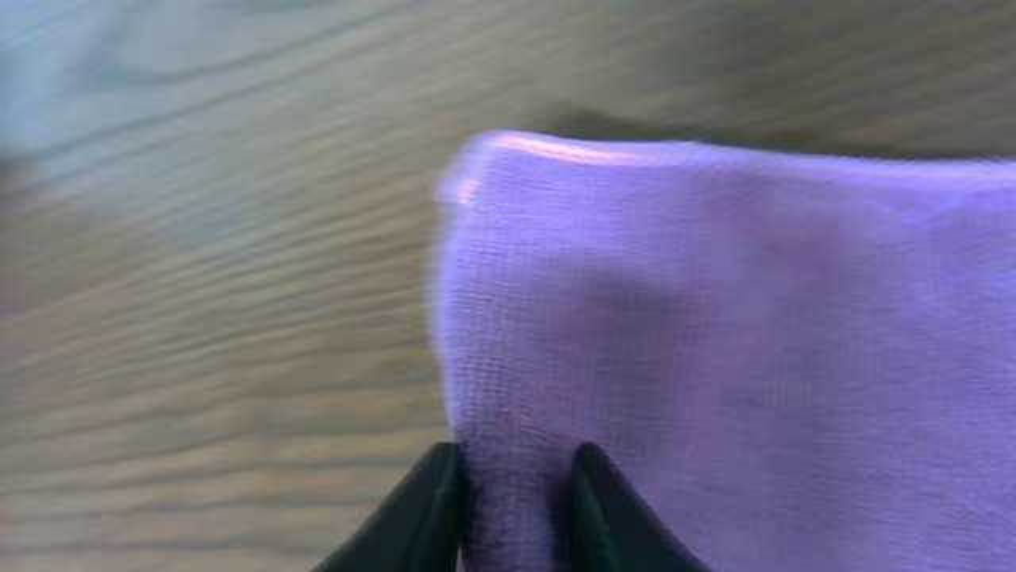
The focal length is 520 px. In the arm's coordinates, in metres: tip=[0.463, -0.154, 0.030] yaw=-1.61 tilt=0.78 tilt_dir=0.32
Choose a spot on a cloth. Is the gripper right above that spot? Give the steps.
Cloth: pixel (727, 310)
Spot straight below the gripper: (507, 469)
Error right in the picture ≈ 0.043 m
Error up in the picture ≈ 0.034 m
Picture right, in the arm's axes = (cos(yaw), sin(yaw)) = (cos(-1.61), sin(-1.61)) = (-0.039, -0.999)
Picture up, in the arm's axes = (-sin(yaw), cos(yaw)) = (0.999, -0.039)
Move = error right × picture right + error up × picture up = 0.043 × (-0.039, -0.999) + 0.034 × (0.999, -0.039) = (0.032, -0.044) m
New position = tip + move = (0.463, -0.154) + (0.032, -0.044) = (0.495, -0.198) m
Distance to move = √(0.032² + (-0.044)²) = 0.054 m
Lined up (within 0.02 m)? 0.054 ≥ 0.02, so no
